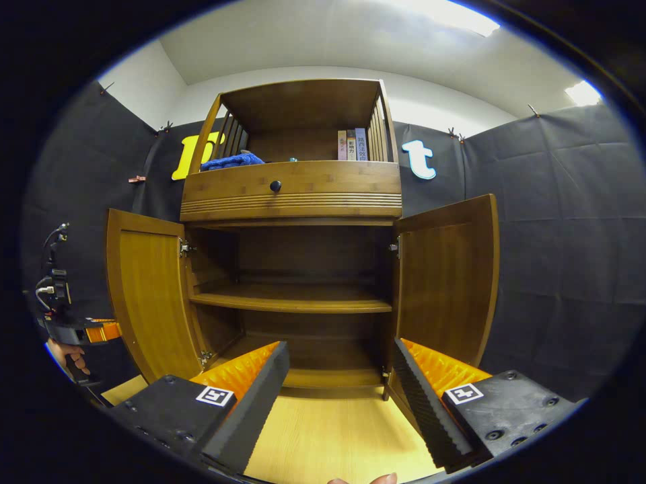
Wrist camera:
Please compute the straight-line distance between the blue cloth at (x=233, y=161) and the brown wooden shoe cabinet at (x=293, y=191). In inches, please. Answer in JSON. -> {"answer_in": 8.9}
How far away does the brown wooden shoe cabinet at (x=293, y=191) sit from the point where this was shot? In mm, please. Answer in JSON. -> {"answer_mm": 468}
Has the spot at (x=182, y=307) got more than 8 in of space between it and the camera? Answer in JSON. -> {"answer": true}
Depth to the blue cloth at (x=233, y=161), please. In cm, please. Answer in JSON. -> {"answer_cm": 51.7}
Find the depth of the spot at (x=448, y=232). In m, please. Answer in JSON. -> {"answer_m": 0.278}
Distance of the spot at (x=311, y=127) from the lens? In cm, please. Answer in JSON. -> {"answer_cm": 84.6}
